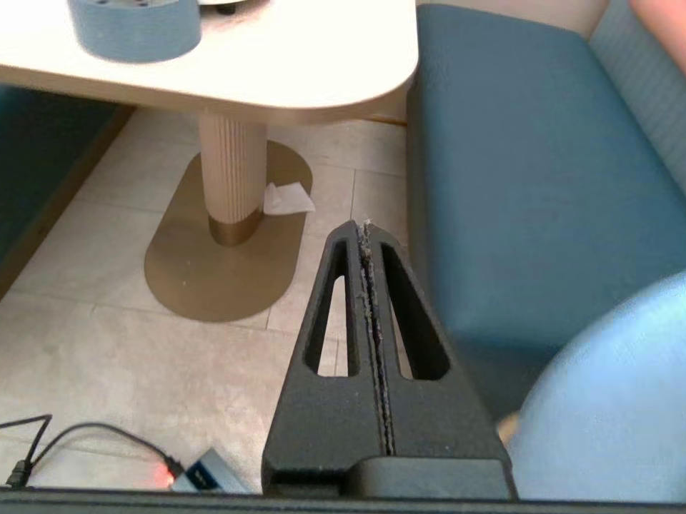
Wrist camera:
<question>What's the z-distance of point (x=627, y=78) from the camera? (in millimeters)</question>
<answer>about 1224 mm</answer>
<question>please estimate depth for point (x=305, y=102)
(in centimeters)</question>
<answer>about 43.3 cm</answer>
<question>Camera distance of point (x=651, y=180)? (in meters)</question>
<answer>about 0.927 m</answer>
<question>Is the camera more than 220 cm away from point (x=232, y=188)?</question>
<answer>no</answer>
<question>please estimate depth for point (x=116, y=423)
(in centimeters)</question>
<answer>about 87.7 cm</answer>
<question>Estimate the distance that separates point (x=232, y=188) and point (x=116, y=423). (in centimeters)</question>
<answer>about 56.5 cm</answer>
